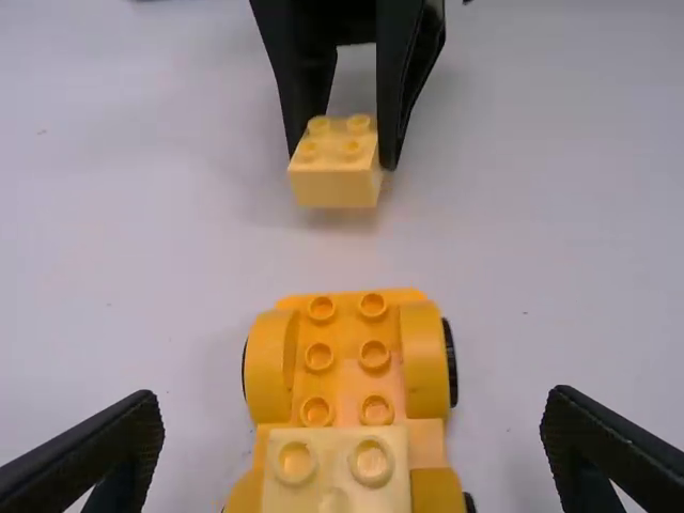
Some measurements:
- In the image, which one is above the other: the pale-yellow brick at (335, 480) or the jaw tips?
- The jaw tips appear above the pale-yellow brick at (335, 480) in the image.
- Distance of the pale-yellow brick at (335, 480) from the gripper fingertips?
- The fingertips are 1.5 centimetres from the pale-yellow brick at (335, 480).
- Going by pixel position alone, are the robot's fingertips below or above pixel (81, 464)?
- In the picture, the robot's fingertips are above pixel (81, 464).
